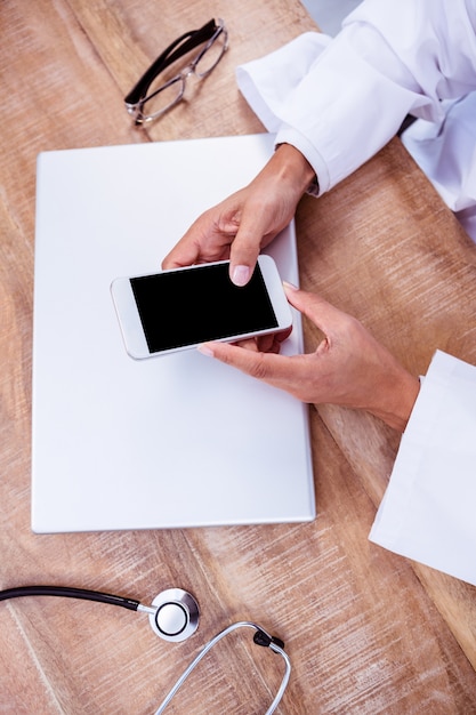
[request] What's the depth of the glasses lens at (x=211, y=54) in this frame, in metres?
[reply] 0.947m
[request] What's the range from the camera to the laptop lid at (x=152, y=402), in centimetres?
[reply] 83.8cm
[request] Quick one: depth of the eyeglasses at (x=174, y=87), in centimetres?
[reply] 94.2cm
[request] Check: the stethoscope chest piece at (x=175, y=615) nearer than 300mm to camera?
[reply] nope
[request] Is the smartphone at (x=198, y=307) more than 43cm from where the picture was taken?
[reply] yep
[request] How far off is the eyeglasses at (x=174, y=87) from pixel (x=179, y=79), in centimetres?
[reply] 1.8cm
